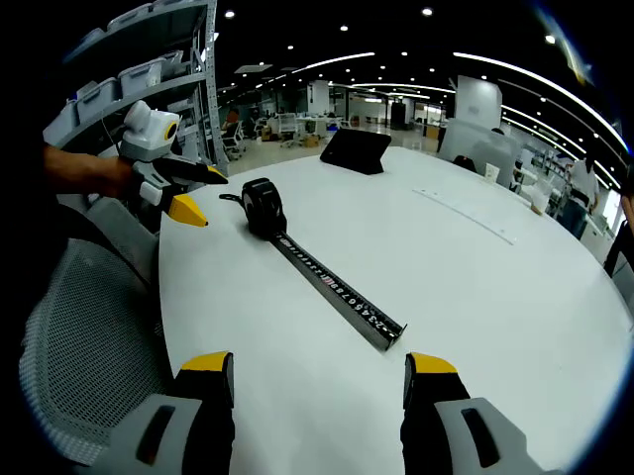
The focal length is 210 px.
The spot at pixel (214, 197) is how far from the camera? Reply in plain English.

It's roughly 48.7 cm from the lens.

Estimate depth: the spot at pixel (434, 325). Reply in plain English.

19.6 cm.

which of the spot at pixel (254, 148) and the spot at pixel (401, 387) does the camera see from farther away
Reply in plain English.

the spot at pixel (254, 148)

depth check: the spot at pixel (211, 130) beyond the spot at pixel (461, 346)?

Yes

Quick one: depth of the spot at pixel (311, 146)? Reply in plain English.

That's 389.8 cm.

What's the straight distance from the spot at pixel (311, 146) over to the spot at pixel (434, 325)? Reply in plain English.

Estimated: 432.9 cm.

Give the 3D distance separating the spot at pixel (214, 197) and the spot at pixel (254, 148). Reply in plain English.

Somewhere around 429.9 cm.

